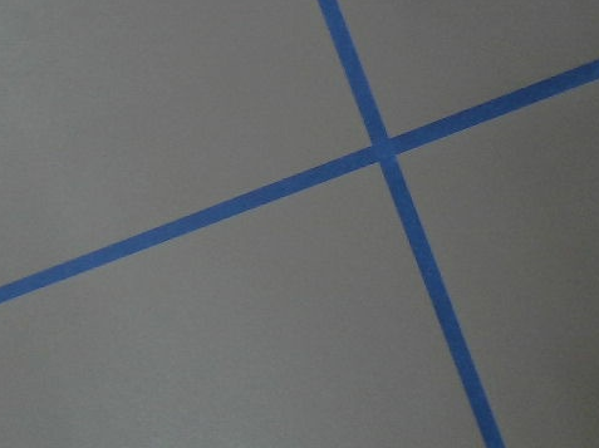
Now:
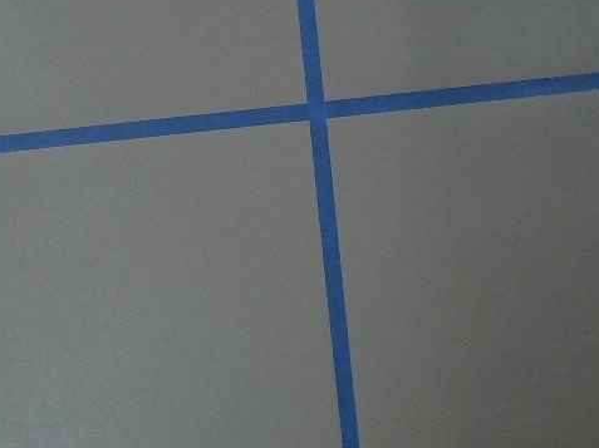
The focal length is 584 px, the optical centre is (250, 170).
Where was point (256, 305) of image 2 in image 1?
[375, 356]
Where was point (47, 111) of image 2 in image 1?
[126, 218]
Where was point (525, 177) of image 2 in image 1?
out of view
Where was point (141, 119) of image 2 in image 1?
[214, 204]
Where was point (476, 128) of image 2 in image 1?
[557, 123]
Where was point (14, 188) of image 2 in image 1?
[116, 297]
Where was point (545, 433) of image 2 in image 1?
out of view
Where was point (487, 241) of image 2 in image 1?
out of view
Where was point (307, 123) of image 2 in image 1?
[377, 165]
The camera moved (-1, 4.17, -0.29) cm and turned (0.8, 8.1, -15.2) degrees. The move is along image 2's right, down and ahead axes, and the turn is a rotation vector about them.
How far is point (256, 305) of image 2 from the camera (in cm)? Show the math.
Same point in image 1: (375, 356)
Lens distortion: small
Without the rotation = (375, 356) rotated by (-0.8, -8.1, 15.2) degrees = (239, 378)
Shift in y = 378 - 305 = 73 px
Pixels from centre = 378 - 170 = 208 px
Depth = (focal length * move down - pixels from centre * move ahead) / shift = (584 * 4.17 - 208 * (-0.29)) / 73 = (2435.28 - (-60.32)) / 73 = 2495.6 / 73 = 34.2 cm
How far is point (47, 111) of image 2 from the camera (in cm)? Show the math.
Same point in image 1: (126, 218)
Lens distortion: small
Without the rotation = (126, 218) rotated by (-0.8, -8.1, 15.2) degrees = (27, 181)
Shift in y = 181 - 111 = 70 px
Pixels from centre = 181 - 170 = 11 px
Depth = (focal length * move down - pixels from centre * move ahead) / shift = (584 * 4.17 - 11 * (-0.29)) / 70 = (2435.28 - (-3.19)) / 70 = 2438.47 / 70 = 34.8 cm
